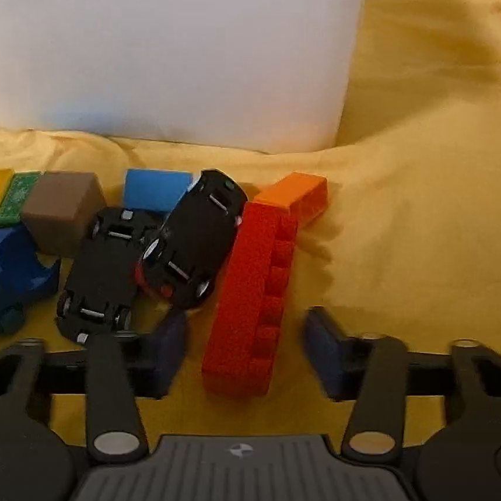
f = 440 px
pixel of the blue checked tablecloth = not in this picture
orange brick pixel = <297, 196>
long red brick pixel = <253, 298>
